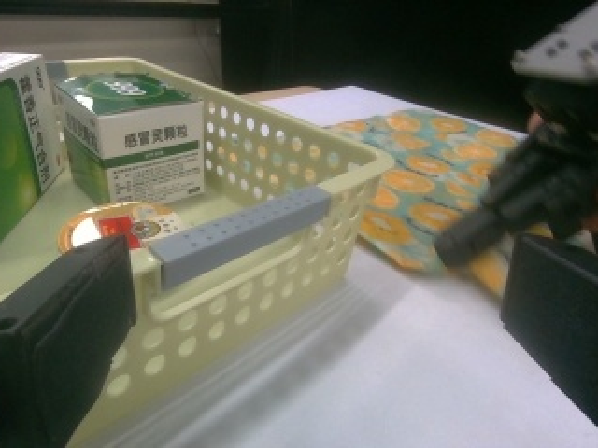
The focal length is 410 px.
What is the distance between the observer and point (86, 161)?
0.913 ft

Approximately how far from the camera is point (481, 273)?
0.27 meters

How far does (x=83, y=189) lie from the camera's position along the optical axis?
0.31 metres

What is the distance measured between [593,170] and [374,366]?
0.533 feet

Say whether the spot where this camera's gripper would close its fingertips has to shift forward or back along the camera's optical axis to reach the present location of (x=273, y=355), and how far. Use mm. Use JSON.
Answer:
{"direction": "forward", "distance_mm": 84}

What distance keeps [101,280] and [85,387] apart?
1.9cm

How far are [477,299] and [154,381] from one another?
0.19 metres

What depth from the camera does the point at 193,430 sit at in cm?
16.1

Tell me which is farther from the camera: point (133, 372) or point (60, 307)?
point (133, 372)

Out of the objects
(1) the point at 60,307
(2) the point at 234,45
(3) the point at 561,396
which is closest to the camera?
(1) the point at 60,307

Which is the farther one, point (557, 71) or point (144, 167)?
point (144, 167)

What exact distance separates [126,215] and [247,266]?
81 mm

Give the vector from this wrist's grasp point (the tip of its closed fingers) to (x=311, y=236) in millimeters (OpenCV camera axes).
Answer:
(2, -2, 81)

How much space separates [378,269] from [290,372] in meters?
0.10

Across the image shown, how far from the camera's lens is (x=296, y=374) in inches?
7.51

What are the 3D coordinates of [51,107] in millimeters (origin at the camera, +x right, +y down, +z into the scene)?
(-195, -92, 307)

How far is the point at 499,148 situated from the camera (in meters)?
0.49

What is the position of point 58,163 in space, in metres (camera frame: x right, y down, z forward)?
(-0.200, -0.050, 0.326)

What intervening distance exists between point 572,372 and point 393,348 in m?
0.14

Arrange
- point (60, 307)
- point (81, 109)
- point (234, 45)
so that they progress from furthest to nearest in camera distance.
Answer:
1. point (234, 45)
2. point (81, 109)
3. point (60, 307)

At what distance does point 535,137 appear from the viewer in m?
0.26

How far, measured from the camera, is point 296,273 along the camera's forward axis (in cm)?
20.4

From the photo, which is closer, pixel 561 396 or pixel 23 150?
pixel 561 396

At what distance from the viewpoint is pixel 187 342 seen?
0.542 ft

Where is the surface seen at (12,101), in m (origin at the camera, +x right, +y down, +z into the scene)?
(-0.185, -0.079, 0.250)

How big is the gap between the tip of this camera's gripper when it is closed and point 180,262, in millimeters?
41

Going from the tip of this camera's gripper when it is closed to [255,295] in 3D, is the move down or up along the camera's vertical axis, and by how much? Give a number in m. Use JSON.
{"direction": "down", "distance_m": 0.025}
